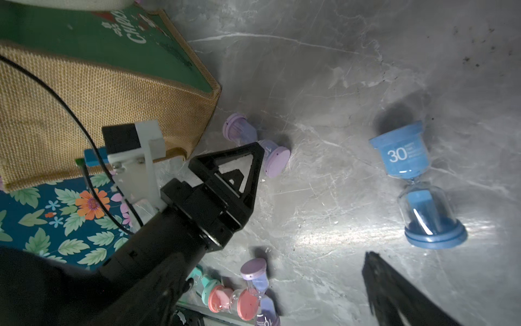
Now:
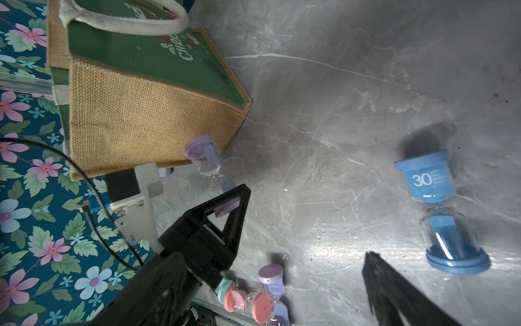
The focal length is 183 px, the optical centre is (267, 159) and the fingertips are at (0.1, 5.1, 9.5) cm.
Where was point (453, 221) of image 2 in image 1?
[430, 195]
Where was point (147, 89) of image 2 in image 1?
[87, 76]
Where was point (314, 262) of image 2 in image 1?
[297, 252]
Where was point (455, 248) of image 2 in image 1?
[433, 222]
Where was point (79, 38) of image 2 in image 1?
out of view
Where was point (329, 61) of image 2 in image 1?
[297, 37]
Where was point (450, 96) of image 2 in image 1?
[422, 64]
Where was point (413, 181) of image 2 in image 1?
[389, 157]
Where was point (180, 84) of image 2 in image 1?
[129, 69]
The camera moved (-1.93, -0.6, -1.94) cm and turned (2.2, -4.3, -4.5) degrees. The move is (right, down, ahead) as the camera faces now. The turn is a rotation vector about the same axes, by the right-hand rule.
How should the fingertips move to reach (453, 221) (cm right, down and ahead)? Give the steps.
Same point in image 1: (430, 195)
Lens distortion: small
With the camera's turn undone = (430, 195) rotated by (-2.2, 4.3, 4.5) degrees = (454, 220)
Shift in x = 454 − 453 = 1 px, too small to triangulate
Depth by eye ≈ 16.9 cm
Right of the camera ≈ 17.2 cm
Down from the camera ≈ 5.5 cm
From the fingertips = (right, down, depth) − fingertips = (17.2, 5.5, 16.9) − (0.1, 5.1, 9.5) = (17.1, 0.4, 7.4) cm
Would closing now pinch that exact spot? no
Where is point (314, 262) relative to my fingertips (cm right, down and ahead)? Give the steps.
Same point in image 1: (297, 252)
Lens distortion: small
With the camera's turn undone = (297, 252) rotated by (-2.2, 4.3, 4.5) degrees = (304, 265)
Shift in x = 304 − 314 = -10 px
Pixels from centre = 304 − 267 = 37 px
Depth = (focal length × move right − pixels from centre × move ahead) / shift = (183 × (-1.93) − 37 × (-1.94)) / (-10) = (-353.19 − (-71.78)) / (-10) = -281.41 / (-10) = 28.1 cm
Right of the camera ≈ 7.2 cm
Down from the camera ≈ 14.9 cm
From the fingertips = (right, down, depth) − fingertips = (7.2, 14.9, 28.1) − (0.1, 5.1, 9.5) = (7.1, 9.8, 18.6) cm
Would closing now pinch that exact spot? no
